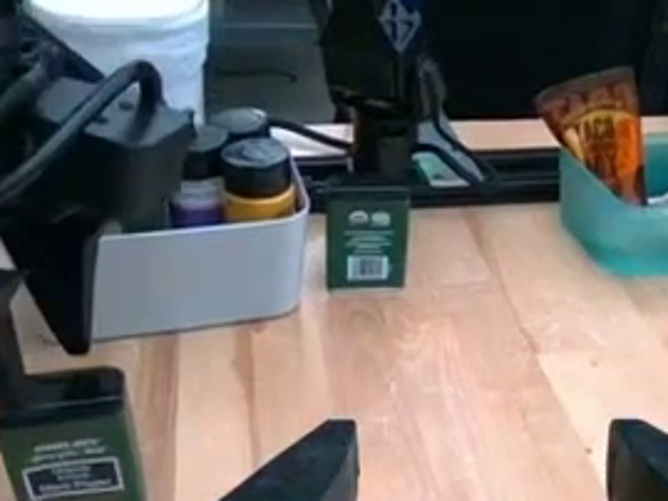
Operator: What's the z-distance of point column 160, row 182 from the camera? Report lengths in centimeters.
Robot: Roughly 31.7 centimeters
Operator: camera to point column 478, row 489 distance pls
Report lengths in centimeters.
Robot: Roughly 42.9 centimeters
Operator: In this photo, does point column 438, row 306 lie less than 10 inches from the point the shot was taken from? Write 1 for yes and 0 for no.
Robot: 0
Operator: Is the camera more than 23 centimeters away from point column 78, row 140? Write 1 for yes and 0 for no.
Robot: 1
